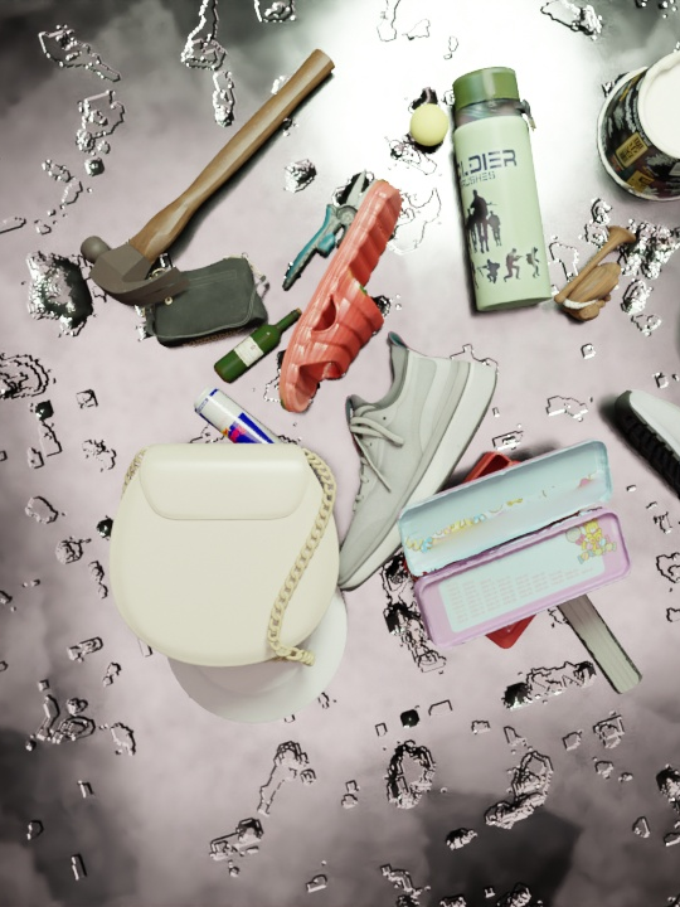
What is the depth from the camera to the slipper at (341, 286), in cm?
112.7
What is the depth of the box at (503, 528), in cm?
107.5
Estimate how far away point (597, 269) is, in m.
1.14
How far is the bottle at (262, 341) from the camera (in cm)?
116.2
